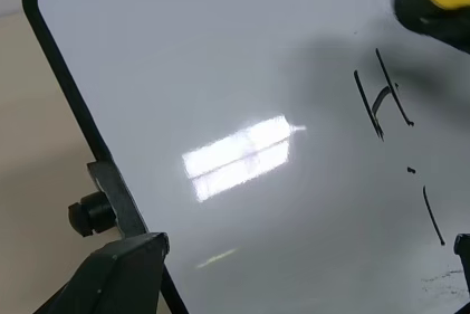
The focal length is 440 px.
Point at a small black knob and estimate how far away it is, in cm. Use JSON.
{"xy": [93, 215], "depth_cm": 12.9}
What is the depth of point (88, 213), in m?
0.129
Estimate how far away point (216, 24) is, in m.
0.160
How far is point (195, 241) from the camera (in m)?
0.147
